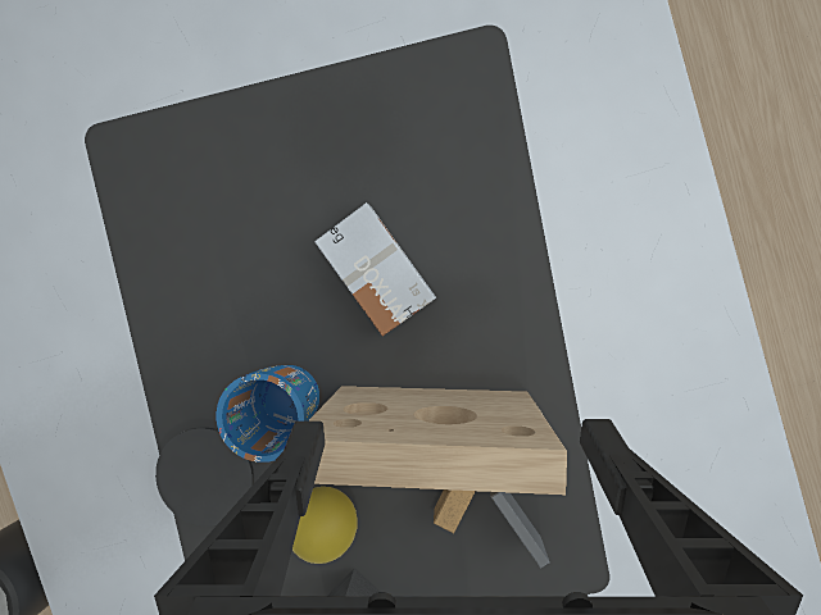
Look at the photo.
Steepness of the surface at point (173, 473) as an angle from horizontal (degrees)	0
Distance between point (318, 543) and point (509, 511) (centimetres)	14.6
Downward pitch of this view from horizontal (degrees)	84
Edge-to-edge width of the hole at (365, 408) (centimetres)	3.2
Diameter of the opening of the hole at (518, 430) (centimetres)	2.0
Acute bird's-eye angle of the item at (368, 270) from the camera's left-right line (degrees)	54
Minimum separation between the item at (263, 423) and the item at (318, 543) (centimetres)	4.4
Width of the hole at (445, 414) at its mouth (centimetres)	4.3
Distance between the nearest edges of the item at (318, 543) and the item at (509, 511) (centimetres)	10.9
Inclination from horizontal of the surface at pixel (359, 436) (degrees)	89
